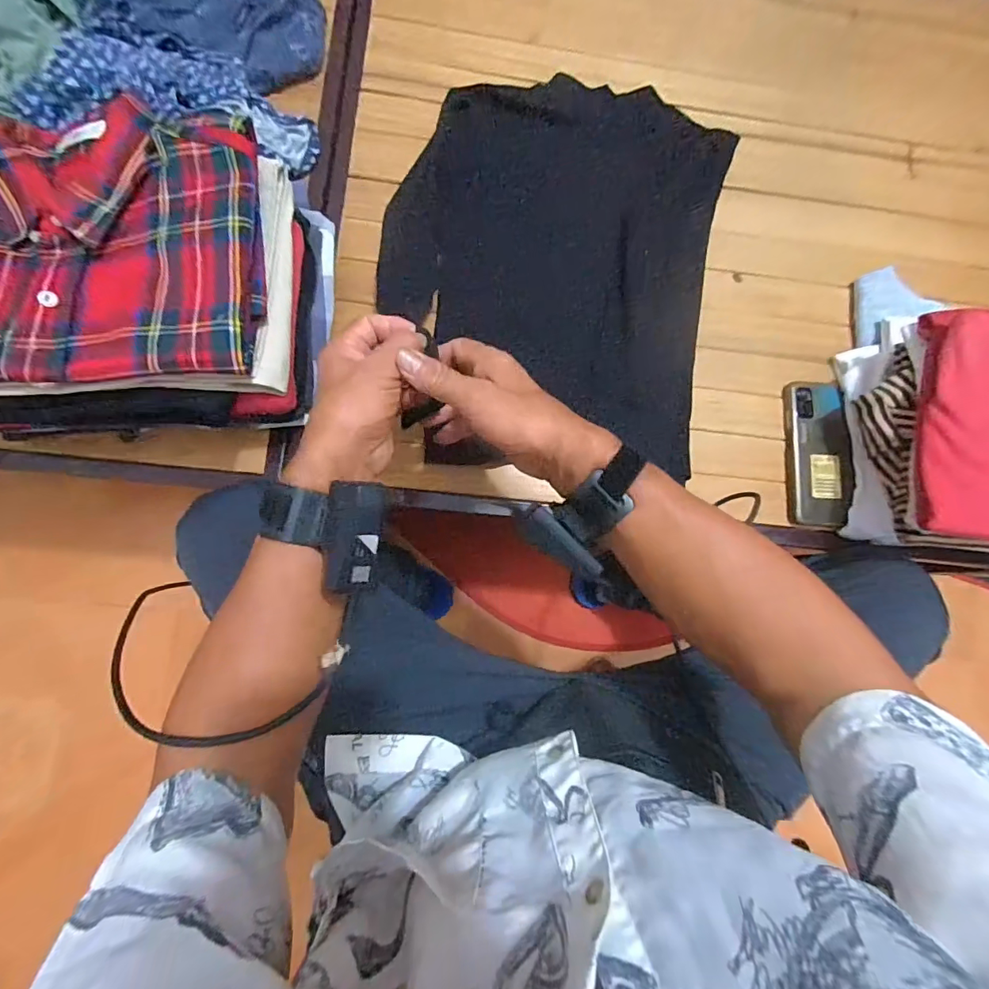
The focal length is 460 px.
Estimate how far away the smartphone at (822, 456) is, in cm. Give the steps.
Edge pixels: (816, 382), (821, 529)
Real span parallel to the image plane ≈ 16.5 cm
Apparent span = √((821 - 816)² + (529 - 382)²) = 147 px
Distance = focal length × real span / apparent span = 460 × 16.5 / 147 = 51.6 cm
